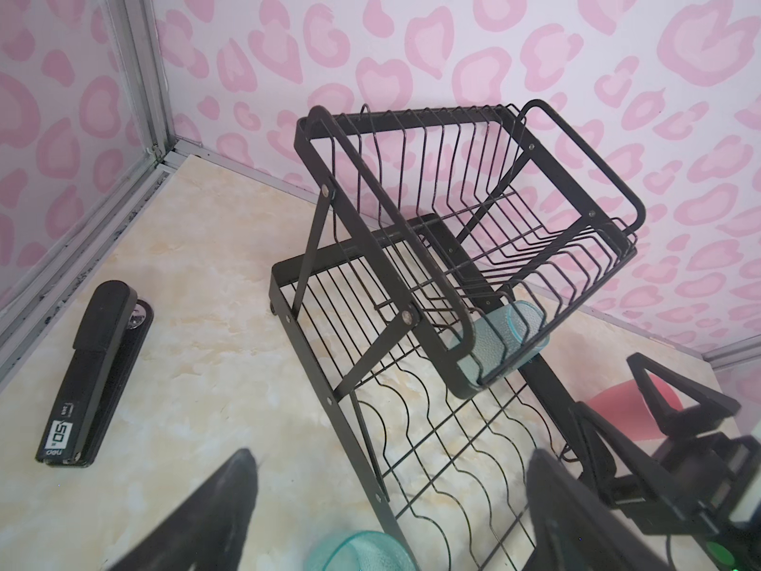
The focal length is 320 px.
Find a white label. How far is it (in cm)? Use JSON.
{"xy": [56, 443], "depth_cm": 25.6}
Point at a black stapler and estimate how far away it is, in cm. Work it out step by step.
Location: (116, 319)
Edge pixels: (68, 366), (123, 389)
Apparent span = sqrt((123 - 68)**2 + (389 - 366)**2) = 60 px
Physical span ~ 5.2 cm
Distance from the camera = focal length * physical span / apparent span = 320 * 5.2 / 60 = 27.7 cm
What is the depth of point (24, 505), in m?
0.258
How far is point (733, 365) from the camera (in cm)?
71.7
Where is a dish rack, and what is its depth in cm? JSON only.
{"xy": [449, 244], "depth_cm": 50.8}
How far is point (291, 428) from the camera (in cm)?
35.4
